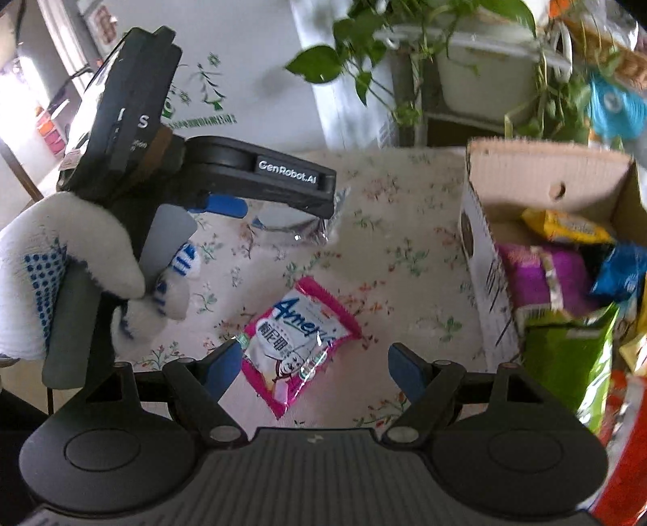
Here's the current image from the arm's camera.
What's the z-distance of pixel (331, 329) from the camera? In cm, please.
19.8 cm.

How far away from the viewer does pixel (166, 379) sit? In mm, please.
78 mm.

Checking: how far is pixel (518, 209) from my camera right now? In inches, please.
8.1 in.

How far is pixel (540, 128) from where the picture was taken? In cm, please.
23.2 cm.

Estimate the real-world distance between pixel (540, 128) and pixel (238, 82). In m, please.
0.386 m.

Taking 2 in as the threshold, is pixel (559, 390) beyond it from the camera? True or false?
True.

